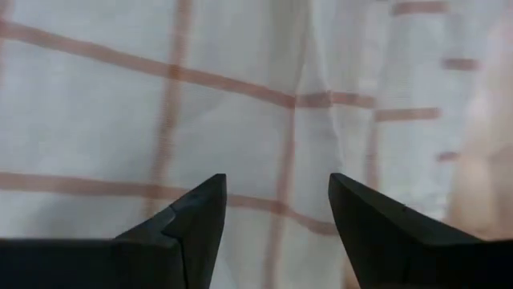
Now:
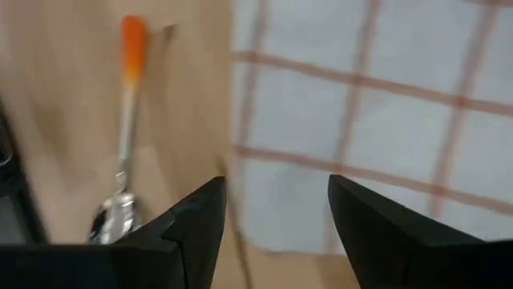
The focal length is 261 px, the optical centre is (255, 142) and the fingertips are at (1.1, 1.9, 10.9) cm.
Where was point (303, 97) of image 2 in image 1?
[90, 92]
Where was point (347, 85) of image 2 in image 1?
[161, 78]
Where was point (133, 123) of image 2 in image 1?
out of view
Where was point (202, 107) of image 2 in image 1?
out of view
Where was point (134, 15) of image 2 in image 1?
out of view
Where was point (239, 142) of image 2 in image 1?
out of view
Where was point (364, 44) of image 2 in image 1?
[180, 24]
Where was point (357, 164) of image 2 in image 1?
[181, 184]
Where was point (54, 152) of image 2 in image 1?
out of view
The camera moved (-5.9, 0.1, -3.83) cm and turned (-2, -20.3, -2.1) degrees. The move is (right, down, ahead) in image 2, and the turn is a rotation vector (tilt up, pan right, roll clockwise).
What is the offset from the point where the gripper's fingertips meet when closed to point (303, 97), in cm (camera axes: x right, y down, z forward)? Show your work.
Match in image 1: (90, 92)
Lens distortion: small
Corrected for the turn = (90, 92) rotated by (2, 20.3, 2.1) degrees = (201, 86)
Disparity in x = 201 − 303 = -102 px
Pixels from centre = 201 − 255 = -54 px
Depth = (focal length × move right − pixels from centre × move ahead) / disparity = (261 × (-5.9) − (-54) × (-3.83)) / (-102) = (-1539.9 − 206.82) / (-102) = -1746.72 / (-102) = 17.1 cm
Right of the camera = (x − centre x) × depth / focal length = (303 − 255) × 17.1 / 261 = 3.1 cm
Down from the camera = (y − centre y) × depth / focal length = (97 − 142) × 17.1 / 261 = -2.9 cm
From the fingertips = (right, down, depth) − fingertips = (3.1, -2.9, 17.1) − (1.1, 1.9, 10.9) = (2.0, -4.8, 6.2) cm
If I closed now, would that point be between the fingertips? no
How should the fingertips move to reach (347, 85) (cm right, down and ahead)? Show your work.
Match in image 1: (161, 78)
Lens distortion: small
Corrected for the turn = (161, 78) rotated by (2, 20.3, 2.1) degrees = (259, 71)
Disparity in x = 259 − 347 = -88 px
Pixels from centre = 259 − 255 = 4 px
Depth = (focal length × move right − pixels from centre × move ahead) / disparity = (261 × (-5.9) − 4 × (-3.83)) / (-88) = (-1539.9 − (-15.32)) / (-88) = -1524.58 / (-88) = 17.3 cm
Right of the camera = (x − centre x) × depth / focal length = (347 − 255) × 17.3 / 261 = 6.1 cm
Down from the camera = (y − centre y) × depth / focal length = (85 − 142) × 17.3 / 261 = -3.8 cm
From the fingertips = (right, down, depth) − fingertips = (6.1, -3.8, 17.3) − (1.1, 1.9, 10.9) = (5.0, -5.7, 6.4) cm
If I closed now, would that point be between the fingertips? no
